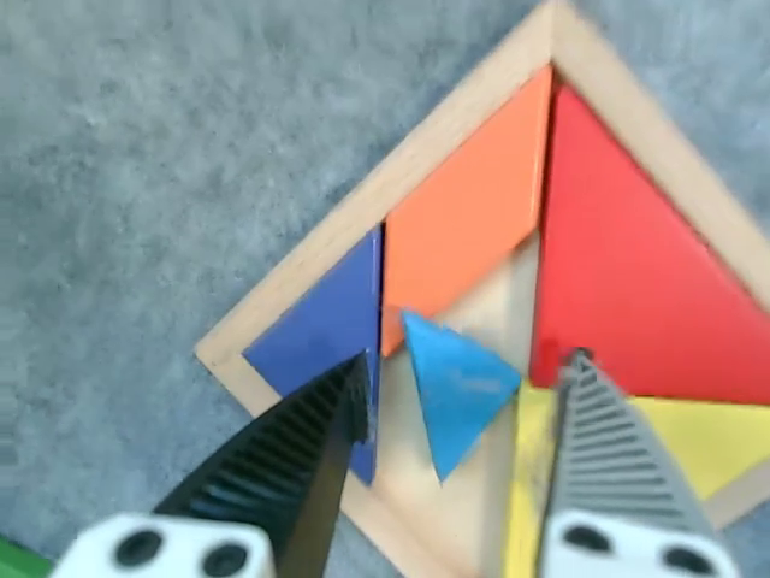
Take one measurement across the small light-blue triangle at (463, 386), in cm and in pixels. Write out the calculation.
True span ≈ 2.5 cm
Endpoints: (420, 396), (519, 374)
Apparent span = √((519 - 420)² + (396 - 374)²) = 101 px
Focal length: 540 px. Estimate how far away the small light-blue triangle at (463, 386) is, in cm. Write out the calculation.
Distance from the camera = focal length × true span / apparent span = 540 × 2.5 / 101 = 13.4 cm
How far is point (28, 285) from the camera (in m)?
0.16
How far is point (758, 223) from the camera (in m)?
0.13
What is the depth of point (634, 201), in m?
0.12
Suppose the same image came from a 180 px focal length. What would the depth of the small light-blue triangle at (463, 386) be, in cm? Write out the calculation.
Distance from the camera = focal length × true span / apparent span = 180 × 2.5 / 101 = 4.5 cm
